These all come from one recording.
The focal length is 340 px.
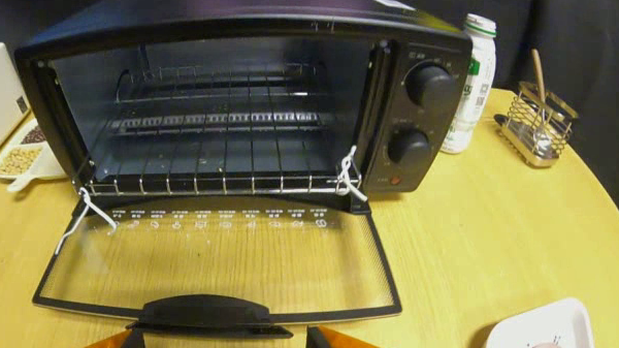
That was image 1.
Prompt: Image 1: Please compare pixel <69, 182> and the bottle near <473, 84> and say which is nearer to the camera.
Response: Pixel <69, 182>.

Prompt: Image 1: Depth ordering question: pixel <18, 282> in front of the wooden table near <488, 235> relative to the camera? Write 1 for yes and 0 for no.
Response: 1

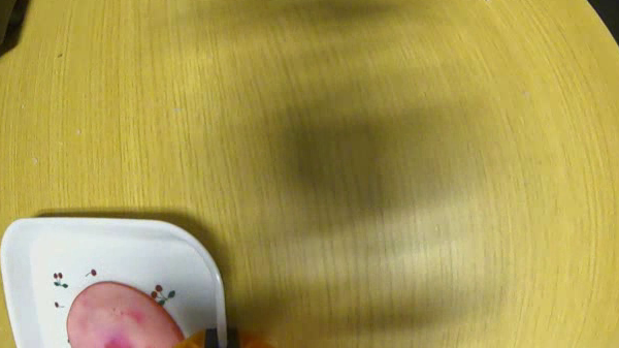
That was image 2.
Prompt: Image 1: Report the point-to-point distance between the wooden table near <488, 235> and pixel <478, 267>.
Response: 0.051 metres.

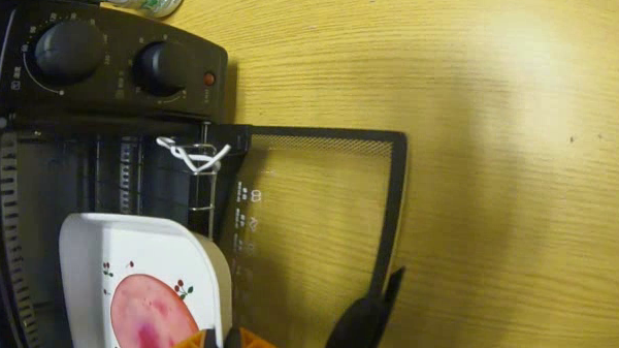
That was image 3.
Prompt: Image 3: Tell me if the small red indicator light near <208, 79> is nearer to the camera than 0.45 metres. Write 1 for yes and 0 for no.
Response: 1

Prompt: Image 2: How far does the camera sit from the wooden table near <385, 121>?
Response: 0.147 metres.

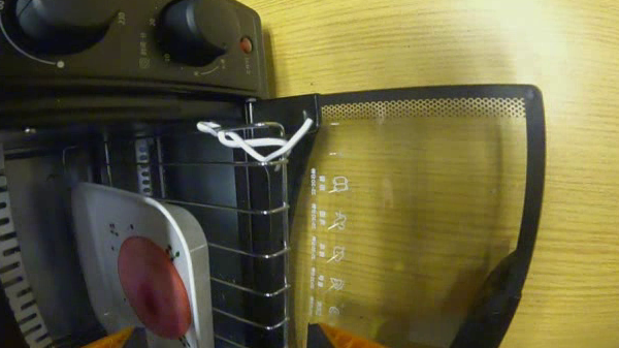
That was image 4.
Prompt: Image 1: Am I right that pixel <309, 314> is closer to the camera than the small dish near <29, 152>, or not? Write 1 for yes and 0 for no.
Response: 1

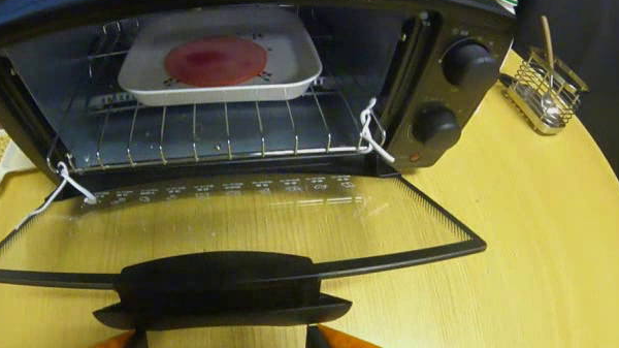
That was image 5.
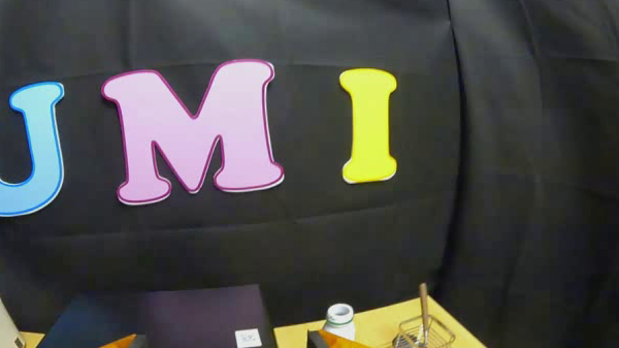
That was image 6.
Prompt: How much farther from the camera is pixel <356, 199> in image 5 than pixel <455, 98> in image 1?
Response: 0.046 metres.

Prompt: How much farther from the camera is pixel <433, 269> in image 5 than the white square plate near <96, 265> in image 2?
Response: 0.111 metres.

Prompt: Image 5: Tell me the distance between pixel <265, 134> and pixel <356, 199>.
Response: 0.099 metres.

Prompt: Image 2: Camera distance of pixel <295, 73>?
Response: 0.151 metres.

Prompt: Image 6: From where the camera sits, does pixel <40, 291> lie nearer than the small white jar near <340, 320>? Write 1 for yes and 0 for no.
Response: 0

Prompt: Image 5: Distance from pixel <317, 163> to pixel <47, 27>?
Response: 0.218 metres.

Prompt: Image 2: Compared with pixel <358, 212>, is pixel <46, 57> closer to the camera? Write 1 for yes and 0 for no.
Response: 0

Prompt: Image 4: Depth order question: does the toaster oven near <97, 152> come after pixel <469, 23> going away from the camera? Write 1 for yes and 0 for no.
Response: 1

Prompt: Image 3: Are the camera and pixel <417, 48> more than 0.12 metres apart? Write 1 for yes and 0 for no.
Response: 1

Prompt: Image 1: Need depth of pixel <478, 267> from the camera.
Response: 0.287 metres.

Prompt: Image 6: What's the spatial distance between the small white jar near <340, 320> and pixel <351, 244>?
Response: 0.434 metres.

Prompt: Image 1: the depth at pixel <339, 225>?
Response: 0.305 metres.

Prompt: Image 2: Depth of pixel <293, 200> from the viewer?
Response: 0.149 metres.

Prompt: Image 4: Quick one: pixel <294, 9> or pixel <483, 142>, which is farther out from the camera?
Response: Pixel <294, 9>.

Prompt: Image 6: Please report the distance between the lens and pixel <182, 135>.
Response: 0.691 metres.

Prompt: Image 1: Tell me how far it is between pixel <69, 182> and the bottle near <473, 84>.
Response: 0.490 metres.

